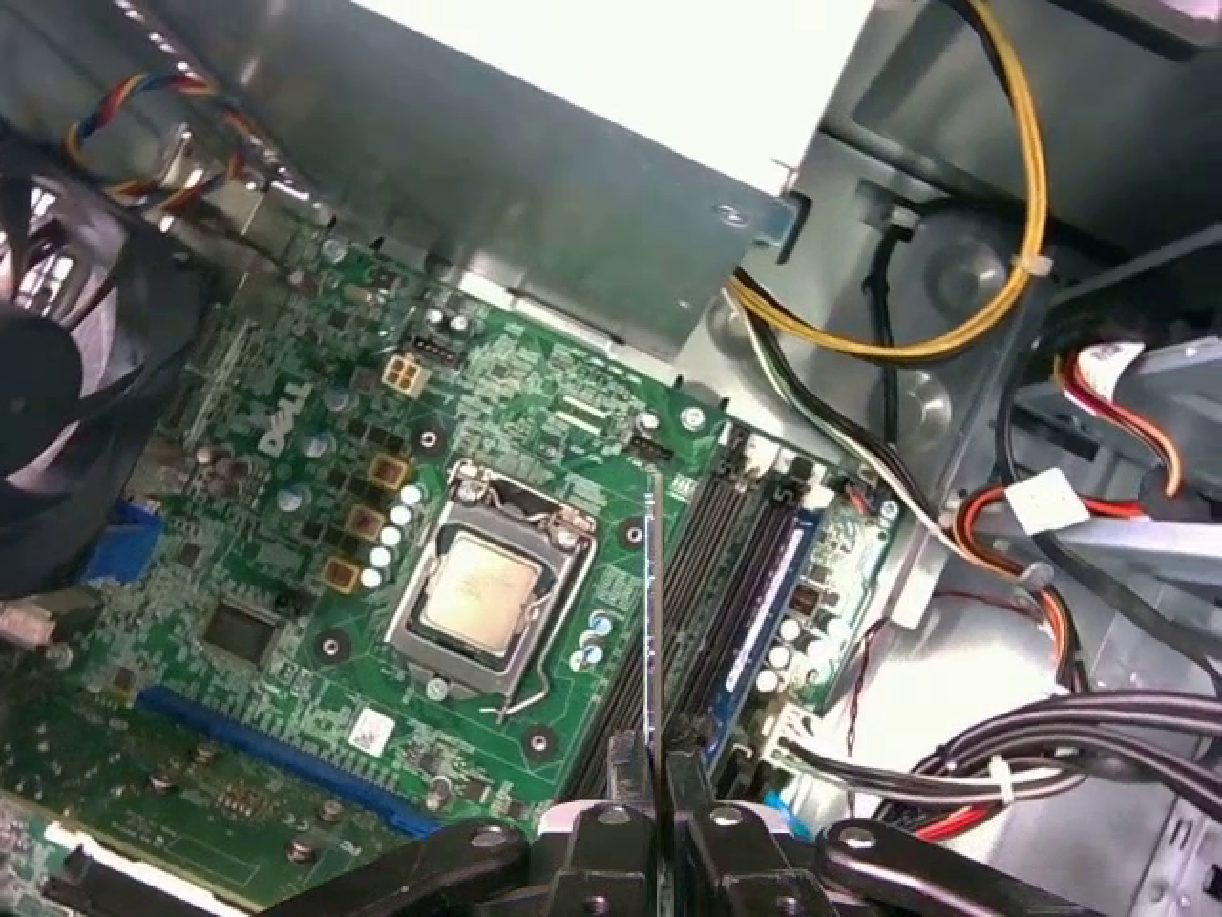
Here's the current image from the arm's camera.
Operator: How long is the processor socket seen at (478, 595) physically?
Robot: Approximately 71mm
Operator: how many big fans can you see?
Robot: just one
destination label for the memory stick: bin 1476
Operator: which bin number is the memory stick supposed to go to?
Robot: it's supposed to go to bin 1476.
Operator: open gripper how much for the processor socket seen at (478, 595)?
Robot: Approximately 50mm
Operator: distance from the green motherboard seen at (287, 518) to the processor socket seen at (478, 595)?
Robot: Approximately 68mm
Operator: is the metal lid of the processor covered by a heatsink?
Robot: no, the processor's metal top is out in the open.
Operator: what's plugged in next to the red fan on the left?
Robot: the fan is black, not red
